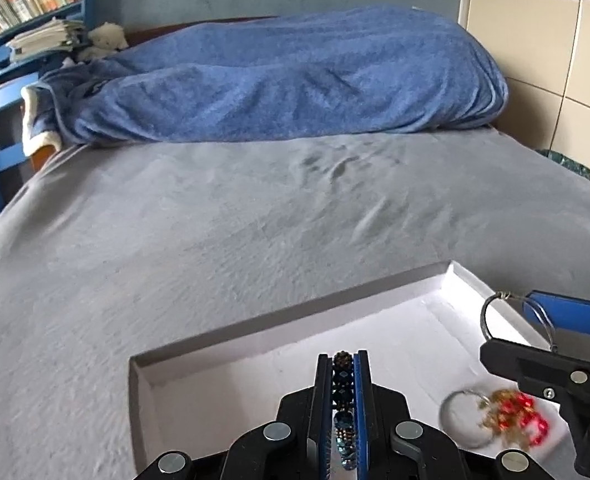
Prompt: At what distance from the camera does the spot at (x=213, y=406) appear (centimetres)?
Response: ~22.1 centimetres

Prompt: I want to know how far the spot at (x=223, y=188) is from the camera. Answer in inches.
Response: ~21.0 inches

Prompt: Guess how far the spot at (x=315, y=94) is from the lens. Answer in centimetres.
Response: ~82.9 centimetres

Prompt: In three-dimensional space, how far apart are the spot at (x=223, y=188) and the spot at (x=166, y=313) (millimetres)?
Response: ~270 millimetres

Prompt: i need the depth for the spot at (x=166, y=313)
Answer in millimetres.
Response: ~308 millimetres

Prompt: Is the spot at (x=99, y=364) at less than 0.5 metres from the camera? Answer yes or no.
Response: yes

